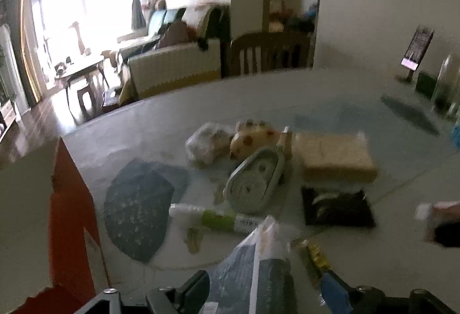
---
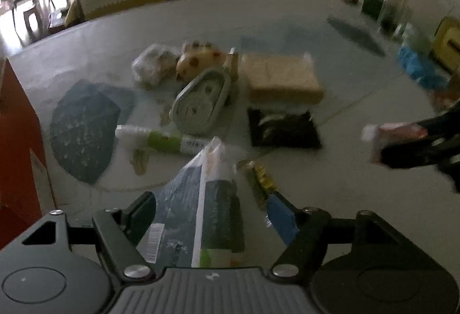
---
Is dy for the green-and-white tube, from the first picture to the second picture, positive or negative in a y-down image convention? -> negative
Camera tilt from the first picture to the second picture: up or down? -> down
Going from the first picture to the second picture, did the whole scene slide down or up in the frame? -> up
